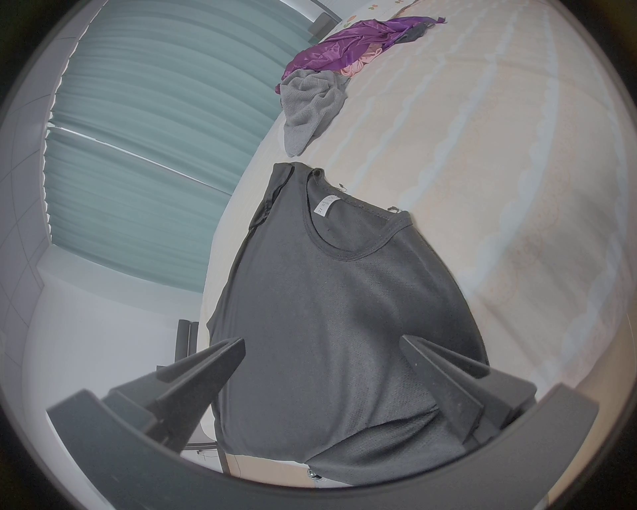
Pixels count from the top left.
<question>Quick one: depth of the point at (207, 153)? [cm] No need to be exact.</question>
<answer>117 cm.</answer>
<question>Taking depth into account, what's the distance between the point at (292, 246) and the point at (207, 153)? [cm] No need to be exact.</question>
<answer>154 cm.</answer>
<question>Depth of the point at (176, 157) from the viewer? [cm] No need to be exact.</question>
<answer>108 cm.</answer>
